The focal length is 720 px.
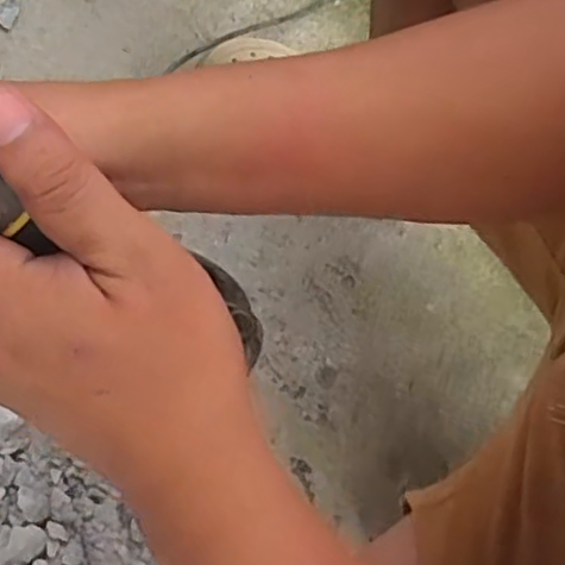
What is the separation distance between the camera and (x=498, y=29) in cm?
30.3

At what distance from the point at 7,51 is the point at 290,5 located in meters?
0.35

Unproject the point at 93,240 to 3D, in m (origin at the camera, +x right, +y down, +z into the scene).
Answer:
(-0.054, -0.012, 0.200)

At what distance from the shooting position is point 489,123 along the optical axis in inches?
11.93

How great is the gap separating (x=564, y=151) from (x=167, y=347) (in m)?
0.19

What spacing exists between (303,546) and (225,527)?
28mm

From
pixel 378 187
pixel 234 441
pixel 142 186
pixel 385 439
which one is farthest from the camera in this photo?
pixel 385 439

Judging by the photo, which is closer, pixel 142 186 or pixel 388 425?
pixel 142 186

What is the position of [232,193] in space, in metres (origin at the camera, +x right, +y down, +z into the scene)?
(-0.020, -0.036, 0.290)

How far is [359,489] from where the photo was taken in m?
0.77

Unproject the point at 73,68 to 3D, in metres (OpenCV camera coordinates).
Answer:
(-0.239, -0.245, 0.778)

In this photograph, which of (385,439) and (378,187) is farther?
(385,439)

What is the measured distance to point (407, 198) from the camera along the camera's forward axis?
0.32m

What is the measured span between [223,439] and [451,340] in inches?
25.24

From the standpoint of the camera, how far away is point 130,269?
204mm

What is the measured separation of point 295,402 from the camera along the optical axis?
0.77 metres

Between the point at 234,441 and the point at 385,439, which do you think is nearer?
the point at 234,441

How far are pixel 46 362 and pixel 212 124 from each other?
0.362 ft

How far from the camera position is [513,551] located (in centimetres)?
47.2

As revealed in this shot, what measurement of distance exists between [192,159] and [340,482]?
1.816ft

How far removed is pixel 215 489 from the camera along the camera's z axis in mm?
218

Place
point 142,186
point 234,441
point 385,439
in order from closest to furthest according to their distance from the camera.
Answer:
point 234,441 < point 142,186 < point 385,439

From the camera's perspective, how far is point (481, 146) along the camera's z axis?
0.31m
